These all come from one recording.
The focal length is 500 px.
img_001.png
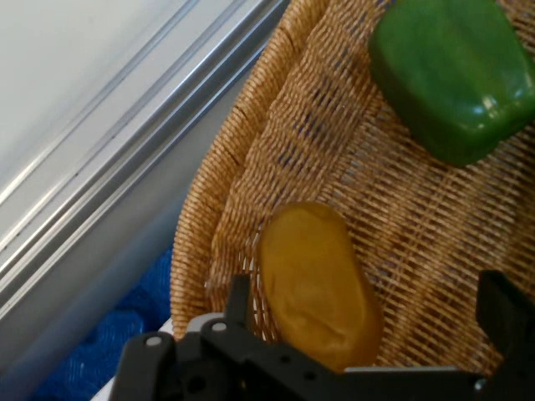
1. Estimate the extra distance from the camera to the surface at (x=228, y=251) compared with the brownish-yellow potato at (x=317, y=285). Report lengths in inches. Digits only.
1.6
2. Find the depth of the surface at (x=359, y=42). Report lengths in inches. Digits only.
11.9
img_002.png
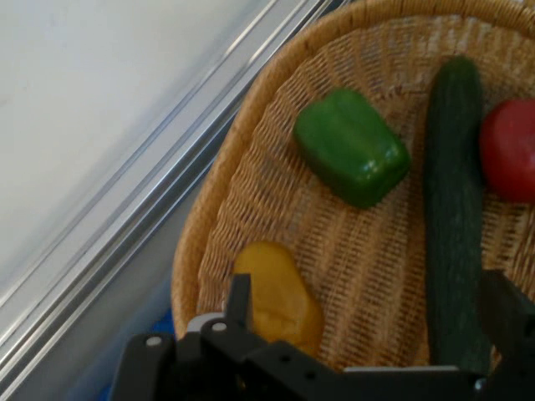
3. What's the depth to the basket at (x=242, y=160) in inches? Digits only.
15.5
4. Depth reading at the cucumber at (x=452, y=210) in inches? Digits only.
13.3
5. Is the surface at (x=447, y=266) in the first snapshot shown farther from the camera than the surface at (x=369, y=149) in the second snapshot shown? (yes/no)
no
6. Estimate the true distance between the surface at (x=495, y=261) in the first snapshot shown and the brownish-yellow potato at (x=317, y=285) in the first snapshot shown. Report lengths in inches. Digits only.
4.1
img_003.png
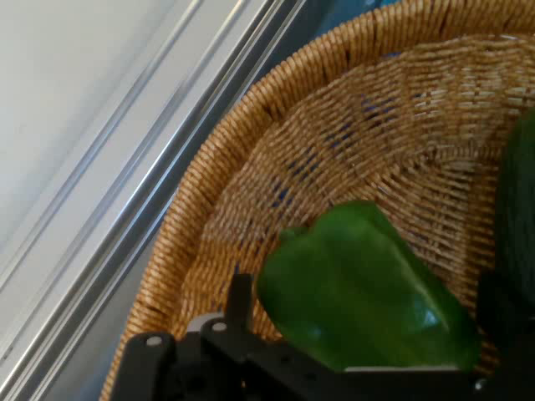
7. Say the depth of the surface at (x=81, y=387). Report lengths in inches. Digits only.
14.8
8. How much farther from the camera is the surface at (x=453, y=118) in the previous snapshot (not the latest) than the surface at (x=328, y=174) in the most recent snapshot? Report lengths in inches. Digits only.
4.8
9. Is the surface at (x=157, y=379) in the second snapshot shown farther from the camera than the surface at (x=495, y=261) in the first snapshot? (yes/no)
no
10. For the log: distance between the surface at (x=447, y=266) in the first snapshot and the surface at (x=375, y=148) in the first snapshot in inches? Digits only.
3.1
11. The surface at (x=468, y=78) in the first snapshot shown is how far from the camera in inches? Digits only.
9.2
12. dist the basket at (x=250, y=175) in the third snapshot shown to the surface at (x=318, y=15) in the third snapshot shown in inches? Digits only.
7.3
